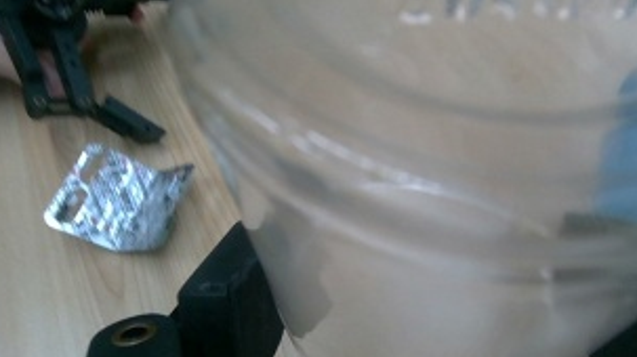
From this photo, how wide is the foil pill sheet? 2.6 in
